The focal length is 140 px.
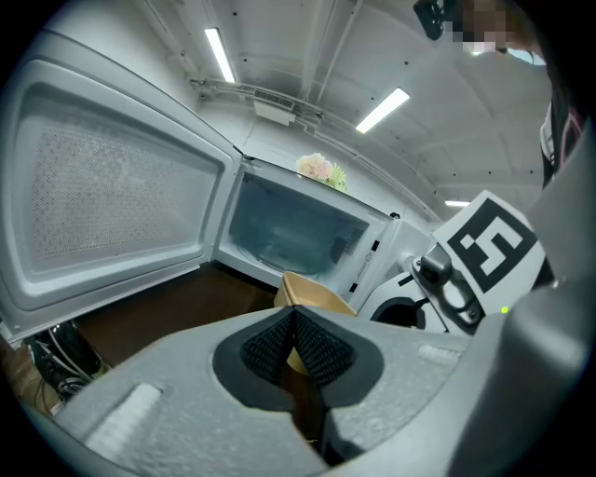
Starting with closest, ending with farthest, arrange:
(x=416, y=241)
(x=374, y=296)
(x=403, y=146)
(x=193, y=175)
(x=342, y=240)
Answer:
(x=374, y=296), (x=193, y=175), (x=416, y=241), (x=342, y=240), (x=403, y=146)

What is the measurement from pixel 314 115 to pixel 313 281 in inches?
141.18

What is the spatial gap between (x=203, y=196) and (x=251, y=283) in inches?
8.10

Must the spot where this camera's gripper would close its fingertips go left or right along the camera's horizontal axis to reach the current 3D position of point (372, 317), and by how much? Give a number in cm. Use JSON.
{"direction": "right", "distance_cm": 6.9}

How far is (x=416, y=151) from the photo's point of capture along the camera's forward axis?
8.650ft

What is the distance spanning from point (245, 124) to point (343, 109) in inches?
95.46

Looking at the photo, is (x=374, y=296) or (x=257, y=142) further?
(x=257, y=142)

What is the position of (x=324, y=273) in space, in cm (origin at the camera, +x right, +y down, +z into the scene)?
(8.0, 10.7, 40.1)

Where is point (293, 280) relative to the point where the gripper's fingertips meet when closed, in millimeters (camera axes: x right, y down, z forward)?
(-14, 27, 142)

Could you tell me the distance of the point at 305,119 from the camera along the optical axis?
2.614m

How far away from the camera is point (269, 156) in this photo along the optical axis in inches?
126.15

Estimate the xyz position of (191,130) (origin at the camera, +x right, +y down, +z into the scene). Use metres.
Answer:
(-0.130, -0.131, 0.123)

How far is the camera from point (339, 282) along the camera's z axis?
30.1 cm

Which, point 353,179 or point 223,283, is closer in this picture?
point 223,283

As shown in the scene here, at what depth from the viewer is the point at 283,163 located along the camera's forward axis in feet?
10.732

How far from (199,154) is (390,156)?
4.273 metres

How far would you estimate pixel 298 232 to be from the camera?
454 mm

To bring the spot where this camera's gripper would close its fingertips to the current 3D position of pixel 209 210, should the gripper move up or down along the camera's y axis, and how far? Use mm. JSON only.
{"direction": "up", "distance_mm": 102}

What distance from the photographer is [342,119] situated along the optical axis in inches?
91.44

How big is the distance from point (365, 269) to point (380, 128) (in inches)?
157.93

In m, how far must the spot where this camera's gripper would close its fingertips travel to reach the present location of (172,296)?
0.208

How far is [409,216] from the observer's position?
3.832 metres

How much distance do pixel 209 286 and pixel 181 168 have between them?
8.01 inches

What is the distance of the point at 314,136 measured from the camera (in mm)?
3092

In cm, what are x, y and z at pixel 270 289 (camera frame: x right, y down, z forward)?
(-6.1, 12.0, 31.0)

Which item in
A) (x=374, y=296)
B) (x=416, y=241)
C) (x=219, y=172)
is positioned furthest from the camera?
(x=416, y=241)

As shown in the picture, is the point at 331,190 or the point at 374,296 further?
the point at 331,190
